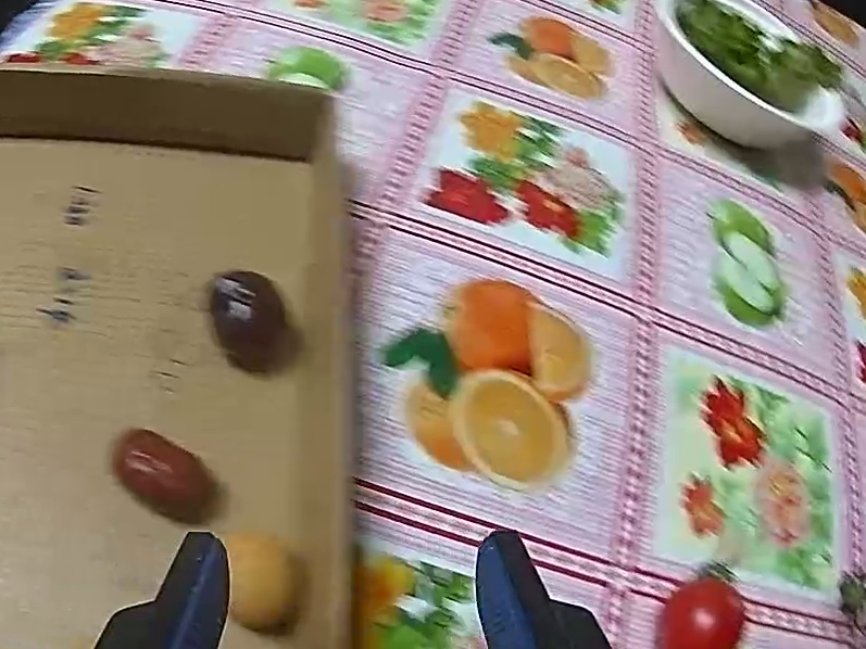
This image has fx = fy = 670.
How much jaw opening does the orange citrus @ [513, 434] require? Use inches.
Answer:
1.9 in
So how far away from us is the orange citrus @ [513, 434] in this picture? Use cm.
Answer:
23.3 cm
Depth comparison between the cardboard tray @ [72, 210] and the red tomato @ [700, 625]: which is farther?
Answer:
The cardboard tray
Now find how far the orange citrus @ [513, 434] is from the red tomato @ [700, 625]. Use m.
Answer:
0.094 m
